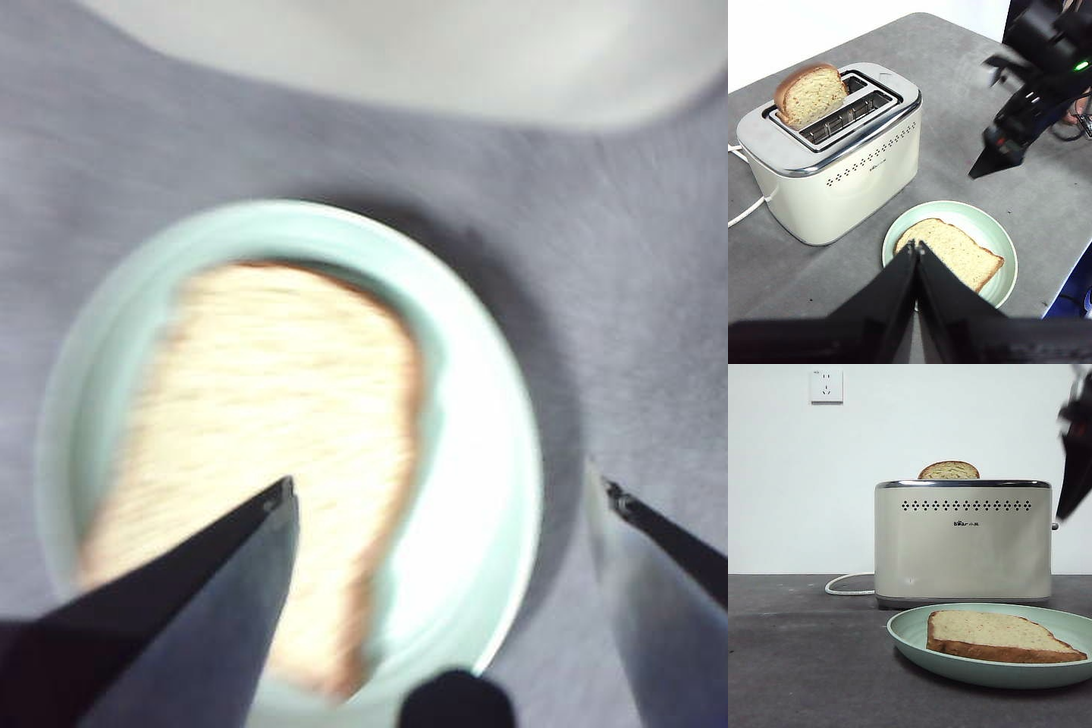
Query: tool tip to the toaster at (449,55), in tool frame
In centimetres, please.
Result: That's 0.1cm right, 8.3cm up and 9.6cm forward.
Query: Does the end effector need a leftward or rightward shift to align with the plate at (487,425)?
Result: Right for the plate at (487,425).
Query: The bread at (275,441) is on the left or the right of the end effector?
Result: Pretty sure it's left.
